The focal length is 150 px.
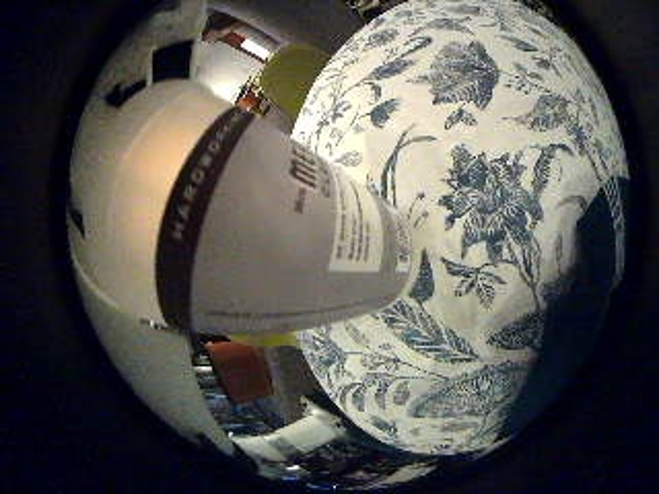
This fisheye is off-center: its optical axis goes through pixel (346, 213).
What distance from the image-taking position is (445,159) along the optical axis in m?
0.14

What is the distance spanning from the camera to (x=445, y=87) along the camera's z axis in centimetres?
15.5

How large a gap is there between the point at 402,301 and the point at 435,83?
0.933 feet

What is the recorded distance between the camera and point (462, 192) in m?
0.13

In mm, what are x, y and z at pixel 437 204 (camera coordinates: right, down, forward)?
(87, -2, 142)

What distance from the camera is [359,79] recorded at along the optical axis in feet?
0.89

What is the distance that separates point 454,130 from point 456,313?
0.19 meters

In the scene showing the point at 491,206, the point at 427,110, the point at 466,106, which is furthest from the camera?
the point at 427,110

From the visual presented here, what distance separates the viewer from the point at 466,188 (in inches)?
5.00

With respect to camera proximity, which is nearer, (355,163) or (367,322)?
(367,322)

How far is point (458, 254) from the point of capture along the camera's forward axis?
12.0 cm

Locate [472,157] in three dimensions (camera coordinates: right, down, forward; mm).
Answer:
(124, -50, 127)

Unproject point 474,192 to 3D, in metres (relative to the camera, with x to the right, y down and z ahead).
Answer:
(0.117, -0.014, 0.122)

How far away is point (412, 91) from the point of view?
0.613 ft

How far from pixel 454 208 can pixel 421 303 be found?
9.7 centimetres

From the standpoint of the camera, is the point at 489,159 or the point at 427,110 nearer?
the point at 489,159

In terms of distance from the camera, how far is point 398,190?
171 mm

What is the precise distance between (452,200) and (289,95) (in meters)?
1.01

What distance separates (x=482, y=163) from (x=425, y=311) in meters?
0.15

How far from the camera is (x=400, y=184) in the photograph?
0.17 metres

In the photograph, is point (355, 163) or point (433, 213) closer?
point (433, 213)

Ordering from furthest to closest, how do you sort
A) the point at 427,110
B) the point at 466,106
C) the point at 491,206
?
the point at 427,110
the point at 466,106
the point at 491,206

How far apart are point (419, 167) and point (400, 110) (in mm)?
100
